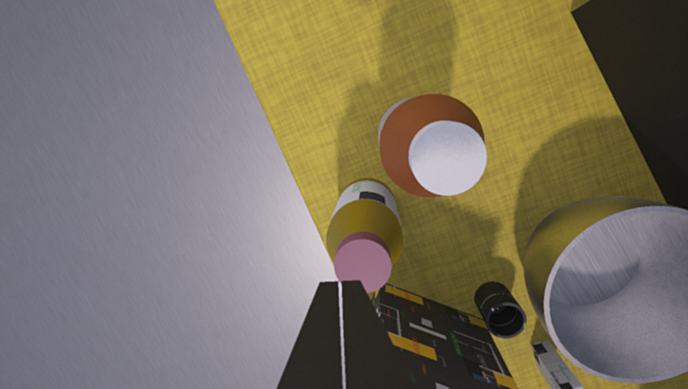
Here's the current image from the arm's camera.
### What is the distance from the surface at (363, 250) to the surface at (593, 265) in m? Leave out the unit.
0.231

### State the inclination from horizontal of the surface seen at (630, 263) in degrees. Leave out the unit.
0

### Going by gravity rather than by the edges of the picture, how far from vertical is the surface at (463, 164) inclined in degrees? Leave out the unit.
90

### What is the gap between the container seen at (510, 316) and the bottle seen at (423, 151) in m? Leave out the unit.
0.116

